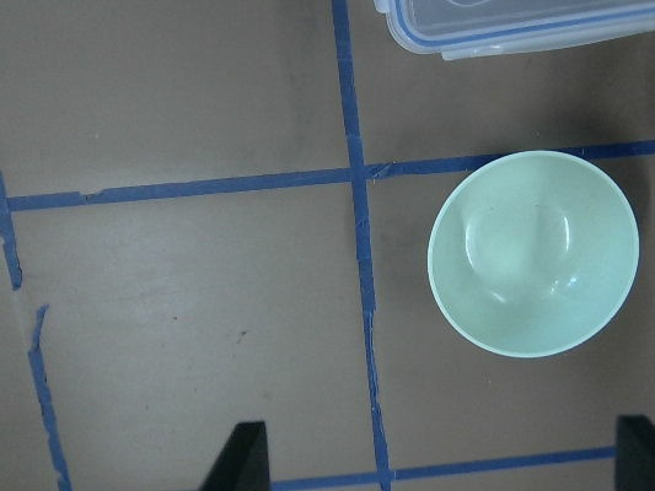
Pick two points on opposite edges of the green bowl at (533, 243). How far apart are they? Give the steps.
Actual size ≈ 13.5 cm
Opposite edges: (428, 254), (638, 254)
Size in the image = 638 - 428 = 210 px
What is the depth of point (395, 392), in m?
0.44
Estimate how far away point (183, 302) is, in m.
0.42
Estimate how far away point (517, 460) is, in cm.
46.0
